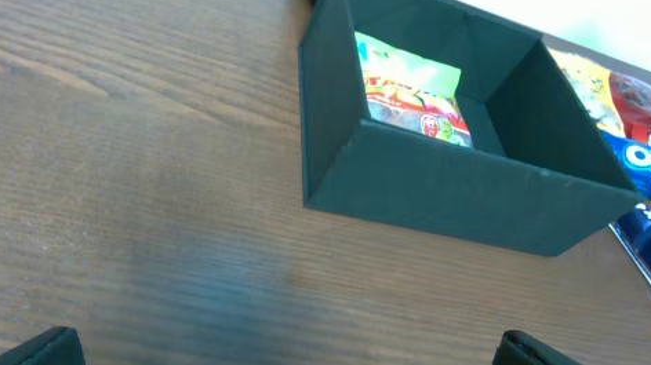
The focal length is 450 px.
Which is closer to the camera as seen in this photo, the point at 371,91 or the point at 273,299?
the point at 273,299

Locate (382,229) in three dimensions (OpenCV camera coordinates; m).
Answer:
(0.037, 0.031, 0.302)

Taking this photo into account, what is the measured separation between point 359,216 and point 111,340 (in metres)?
0.166

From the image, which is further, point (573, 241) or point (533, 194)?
point (573, 241)

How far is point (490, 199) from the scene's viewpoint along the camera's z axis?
28.8 centimetres

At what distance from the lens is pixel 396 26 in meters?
0.392

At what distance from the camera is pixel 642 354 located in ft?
1.067

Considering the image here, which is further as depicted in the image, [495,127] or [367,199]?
[495,127]

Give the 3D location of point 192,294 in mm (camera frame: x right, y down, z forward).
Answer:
(-68, 57, 220)

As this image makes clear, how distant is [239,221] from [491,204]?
15.8 cm

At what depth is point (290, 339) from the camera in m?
0.227

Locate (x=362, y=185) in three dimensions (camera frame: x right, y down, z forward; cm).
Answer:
(2.1, 0.2, 27.0)

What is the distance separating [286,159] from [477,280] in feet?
0.500

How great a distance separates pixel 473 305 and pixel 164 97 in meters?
0.245

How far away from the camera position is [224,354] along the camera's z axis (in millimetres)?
208

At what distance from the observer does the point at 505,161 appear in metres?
0.259

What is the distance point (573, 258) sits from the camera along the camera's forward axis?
365 mm

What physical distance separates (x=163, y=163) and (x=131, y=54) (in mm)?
103

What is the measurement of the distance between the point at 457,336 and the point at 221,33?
29.0cm

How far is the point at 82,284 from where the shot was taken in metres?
0.201

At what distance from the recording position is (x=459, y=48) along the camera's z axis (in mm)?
412

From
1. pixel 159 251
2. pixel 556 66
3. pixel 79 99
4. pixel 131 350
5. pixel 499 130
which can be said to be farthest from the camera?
pixel 499 130

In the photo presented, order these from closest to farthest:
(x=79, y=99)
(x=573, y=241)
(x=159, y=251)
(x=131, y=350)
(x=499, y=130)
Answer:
(x=131, y=350), (x=159, y=251), (x=79, y=99), (x=573, y=241), (x=499, y=130)
